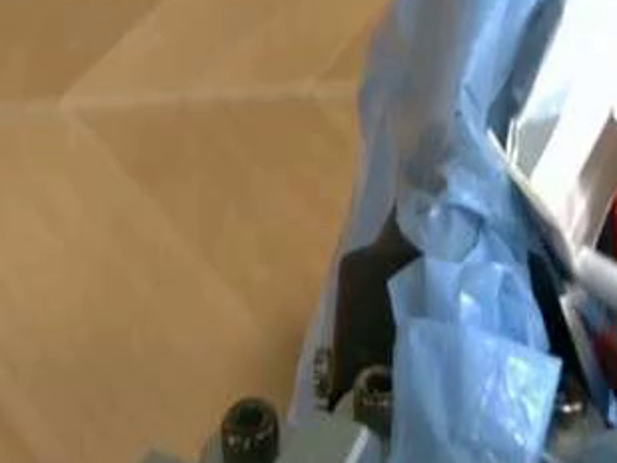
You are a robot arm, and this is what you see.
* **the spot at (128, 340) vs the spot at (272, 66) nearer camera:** spot at (128, 340)
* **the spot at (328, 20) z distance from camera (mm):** 576
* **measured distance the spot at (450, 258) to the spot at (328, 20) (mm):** 496
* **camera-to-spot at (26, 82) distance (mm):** 572
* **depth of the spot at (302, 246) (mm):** 495
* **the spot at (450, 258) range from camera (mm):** 101
